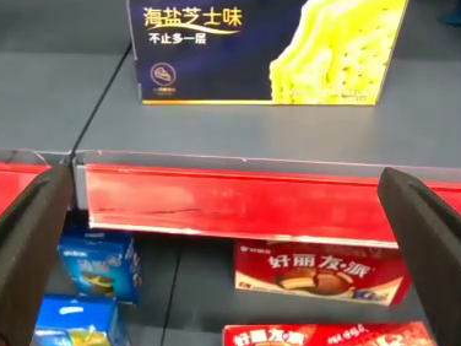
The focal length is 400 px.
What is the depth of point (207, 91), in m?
0.28
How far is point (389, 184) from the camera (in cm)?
11.8
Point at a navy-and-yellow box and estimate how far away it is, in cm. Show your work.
Location: (254, 37)
Endpoints: (133, 37), (395, 37)
Span in the image = 395 - 133 = 262 px
Physical span ≈ 16.3 cm
Distance = focal length * physical span / span in the image = 400 * 16.3 / 262 = 24.9 cm
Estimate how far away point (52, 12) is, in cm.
43.9
